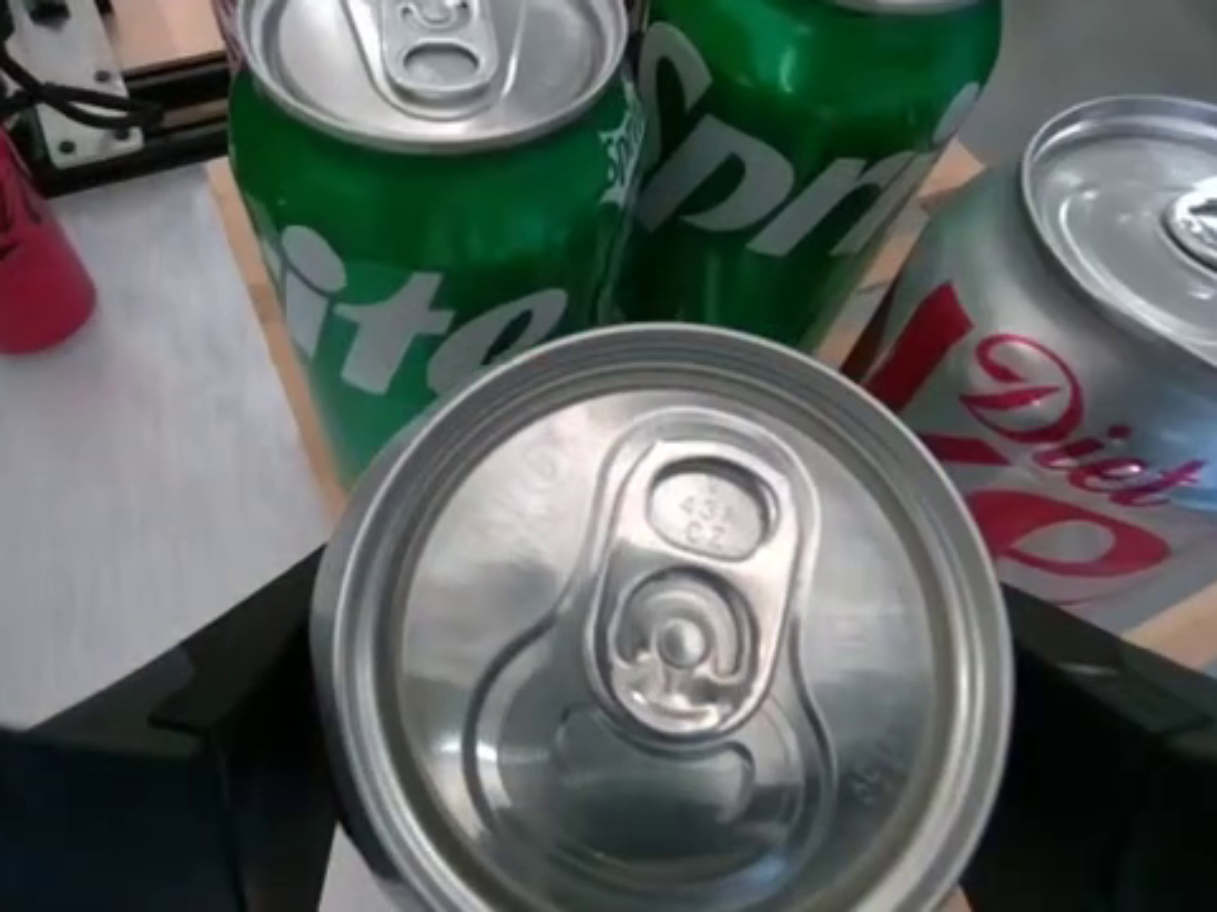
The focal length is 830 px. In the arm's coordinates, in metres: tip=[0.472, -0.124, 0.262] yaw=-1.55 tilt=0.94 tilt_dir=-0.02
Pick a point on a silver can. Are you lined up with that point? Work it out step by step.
Silver can: at (668, 609)
Spot straight below the gripper: (628, 596)
Error right in the image ~ -0.001 m
Error up in the image ~ -0.015 m
Image right, in the arm's axes = (cos(yaw), sin(yaw)) = (cos(-1.55), sin(-1.55)) = (0.021, -1.000)
Image up, in the arm's axes = (-sin(yaw), cos(yaw)) = (1.000, 0.021)
Move = error right * image right + error up * image up = -0.001 * (0.021, -1.000) + (-0.015) * (1.000, 0.021) = (-0.015, 0.001) m
New position = tip + move = (0.472, -0.124) + (-0.015, 0.001) = (0.457, -0.123) m
Distance to move = sqrt((-0.015)**2 + 0.001**2) = 0.015 m
Lined up (within 0.02 m)? 0.015 < 0.02, so yes
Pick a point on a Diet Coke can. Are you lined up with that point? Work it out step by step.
Diet Coke can: at (1126, 330)
Spot straight below the gripper: (628, 596)
Error right in the image ~ 0.057 m
Error up in the image ~ 0.023 m
Image right, in the arm's axes = (cos(yaw), sin(yaw)) = (cos(-1.55), sin(-1.55)) = (0.021, -1.000)
Image up, in the arm's axes = (-sin(yaw), cos(yaw)) = (1.000, 0.021)
Move = error right * image right + error up * image up = 0.057 * (0.021, -1.000) + 0.023 * (1.000, 0.021) = (0.024, -0.057) m
New position = tip + move = (0.472, -0.124) + (0.024, -0.057) = (0.496, -0.181) m
Distance to move = sqrt(0.024**2 + (-0.057)**2) = 0.062 m
Lined up (within 0.02 m)? 0.062 >= 0.02, so no
